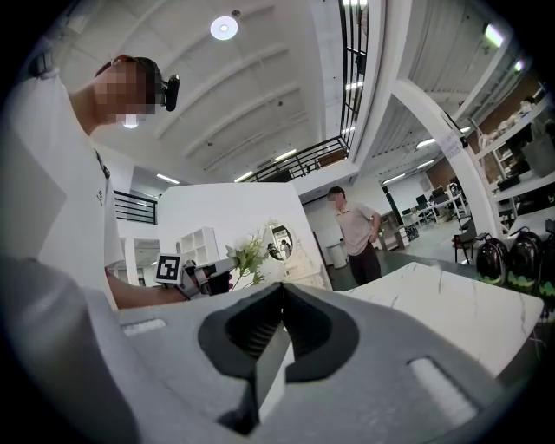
<question>Give the depth of the spot at (367, 184) relative to the camera.</question>
<answer>4.01m</answer>
<question>What is the true 3D distance from the spot at (308, 138) to the spot at (195, 257)?</question>
<answer>6.92m</answer>
<question>Depth-wise, which is further back, the spot at (308, 138) or the spot at (195, 206)?</question>
<answer>the spot at (308, 138)</answer>
